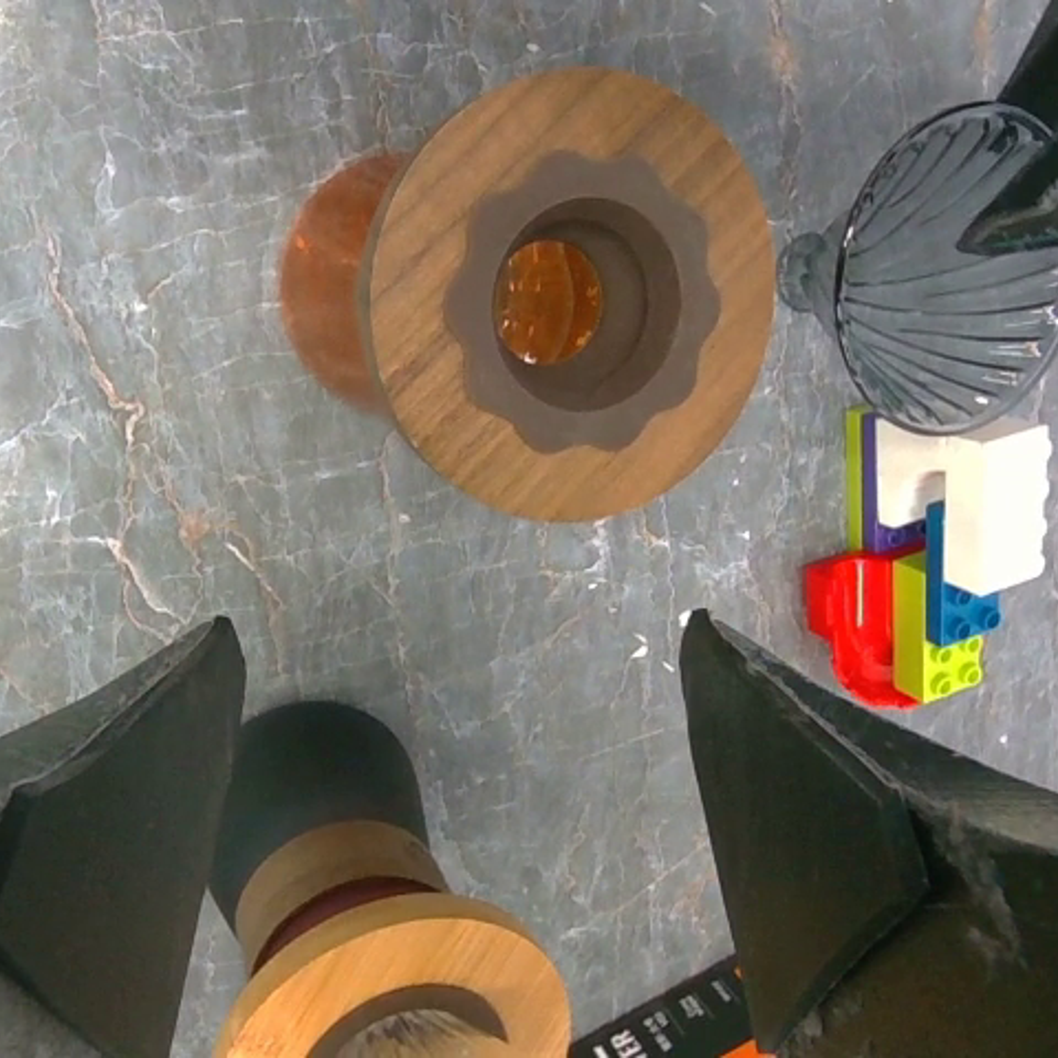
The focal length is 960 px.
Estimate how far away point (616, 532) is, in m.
0.40
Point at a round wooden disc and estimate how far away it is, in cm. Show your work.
Position in the image: (609, 115)
Endpoints: (566, 71), (566, 519)
Size in the image = 519 - 71 = 448 px
Actual size: about 9.7 cm
Depth = focal length * actual size / size in the image = 960 * 9.7 / 448 = 20.8 cm
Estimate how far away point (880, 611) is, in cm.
42.7
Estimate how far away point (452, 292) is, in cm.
20.2
